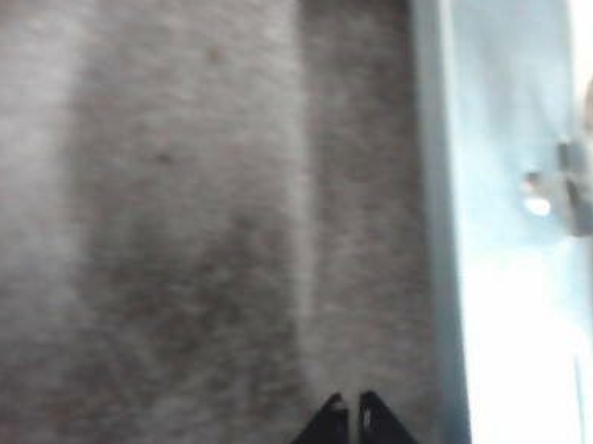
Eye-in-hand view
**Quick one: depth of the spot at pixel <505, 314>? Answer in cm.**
10.7 centimeters

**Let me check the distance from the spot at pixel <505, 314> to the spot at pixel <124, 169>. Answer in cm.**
6.4 centimeters

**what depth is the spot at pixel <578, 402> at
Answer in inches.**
4.5 inches

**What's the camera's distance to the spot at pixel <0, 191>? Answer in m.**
0.104 meters

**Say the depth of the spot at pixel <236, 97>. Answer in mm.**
126 millimeters

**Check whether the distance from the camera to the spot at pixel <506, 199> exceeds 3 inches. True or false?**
true

